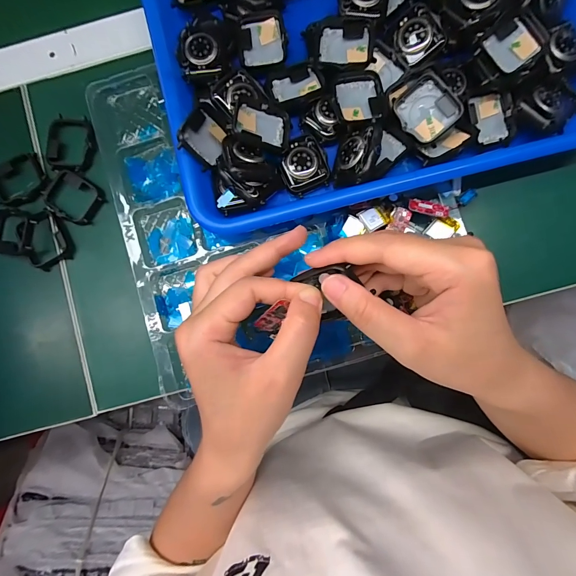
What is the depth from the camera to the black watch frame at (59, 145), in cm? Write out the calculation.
Edges: (72, 118), (72, 171)
Physical size across the line of sight ≈ 4.5 cm
Size in the image = 171 − 118 = 53 px
Focal length ≈ 330 px
Distance = focal length × physical size / size in the image = 330 × 4.5 / 53 = 28.0 cm
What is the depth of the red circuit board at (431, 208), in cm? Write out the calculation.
Edges: (408, 202), (449, 213)
Physical size across the line of sight ≈ 3.3 cm
Size in the image = √((449 − 408)² + (213 − 202)²) = 42 px
Distance = focal length × physical size / size in the image = 330 × 3.3 / 42 = 25.9 cm
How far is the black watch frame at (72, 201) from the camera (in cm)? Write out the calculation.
Edges: (50, 182), (97, 213)
Physical size across the line of sight ≈ 4.7 cm
Size in the image = √((97 − 50)² + (213 − 182)²) = 56 px
Distance = focal length × physical size / size in the image = 330 × 4.7 / 56 = 27.7 cm
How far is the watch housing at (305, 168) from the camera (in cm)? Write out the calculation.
Edges: (292, 140), (314, 189)
Physical size across the line of sight ≈ 4.1 cm
Size in the image = √((314 − 292)² + (189 − 140)²) = 54 px
Distance = focal length × physical size / size in the image = 330 × 4.1 / 54 = 25.1 cm
